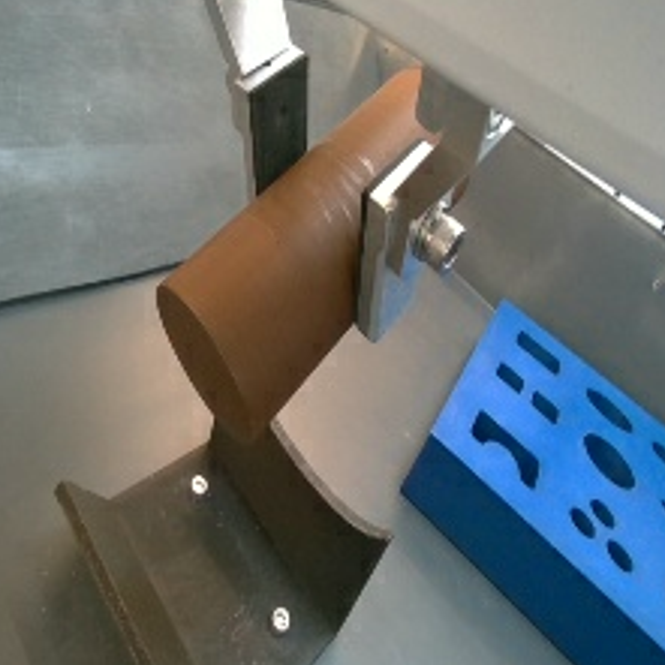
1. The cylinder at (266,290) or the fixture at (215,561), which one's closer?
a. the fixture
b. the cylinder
b. the cylinder
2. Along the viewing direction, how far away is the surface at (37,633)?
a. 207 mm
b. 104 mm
a. 207 mm
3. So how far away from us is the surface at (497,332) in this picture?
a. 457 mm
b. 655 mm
a. 457 mm
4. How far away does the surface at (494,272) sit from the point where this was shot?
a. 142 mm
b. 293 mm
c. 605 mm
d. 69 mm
c. 605 mm
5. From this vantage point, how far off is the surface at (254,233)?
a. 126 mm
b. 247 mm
a. 126 mm
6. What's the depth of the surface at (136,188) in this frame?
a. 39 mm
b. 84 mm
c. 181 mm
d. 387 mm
d. 387 mm
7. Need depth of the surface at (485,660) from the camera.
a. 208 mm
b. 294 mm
b. 294 mm
